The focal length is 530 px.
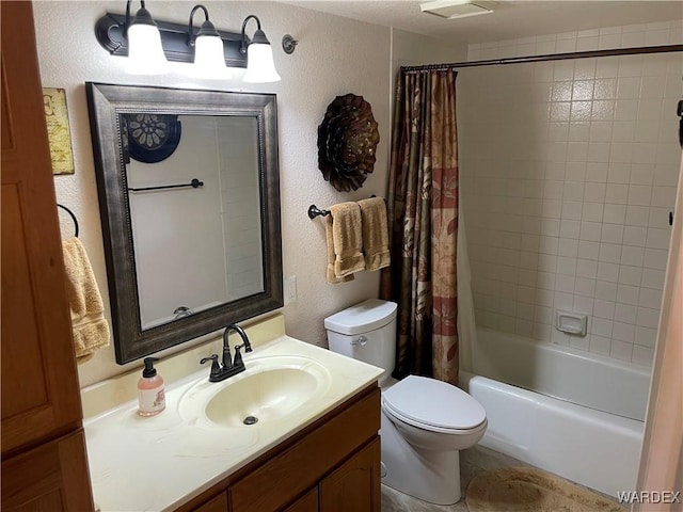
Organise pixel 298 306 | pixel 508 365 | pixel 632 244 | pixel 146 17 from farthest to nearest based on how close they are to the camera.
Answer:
pixel 508 365 → pixel 632 244 → pixel 298 306 → pixel 146 17

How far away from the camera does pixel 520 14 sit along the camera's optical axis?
2.29 metres

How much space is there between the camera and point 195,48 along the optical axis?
1.63 meters

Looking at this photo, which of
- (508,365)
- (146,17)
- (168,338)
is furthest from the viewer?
(508,365)

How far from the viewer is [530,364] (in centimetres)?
325

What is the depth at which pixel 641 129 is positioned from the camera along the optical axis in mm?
2715

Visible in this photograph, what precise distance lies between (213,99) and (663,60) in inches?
87.9

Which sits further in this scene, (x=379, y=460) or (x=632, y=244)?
(x=632, y=244)

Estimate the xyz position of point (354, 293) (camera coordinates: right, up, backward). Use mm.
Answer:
(66, -188, -2607)

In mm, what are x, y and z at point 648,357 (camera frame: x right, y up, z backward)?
(1687, -560, -2896)

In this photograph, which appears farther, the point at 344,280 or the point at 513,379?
the point at 513,379

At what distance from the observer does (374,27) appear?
95.6 inches

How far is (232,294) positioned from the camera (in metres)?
2.00

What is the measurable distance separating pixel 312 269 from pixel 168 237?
0.73m

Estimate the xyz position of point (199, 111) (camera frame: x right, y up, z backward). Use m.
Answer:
(-0.47, 0.48, -1.76)

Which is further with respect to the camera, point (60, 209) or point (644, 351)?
point (644, 351)

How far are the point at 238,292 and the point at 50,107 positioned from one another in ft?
2.96

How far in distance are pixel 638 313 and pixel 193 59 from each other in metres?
2.59

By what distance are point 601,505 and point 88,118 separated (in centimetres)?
249

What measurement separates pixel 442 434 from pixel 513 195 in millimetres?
1655

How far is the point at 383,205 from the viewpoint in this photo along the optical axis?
2.52 meters

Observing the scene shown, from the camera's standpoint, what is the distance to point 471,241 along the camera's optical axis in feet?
11.3

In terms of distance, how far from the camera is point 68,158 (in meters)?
1.45
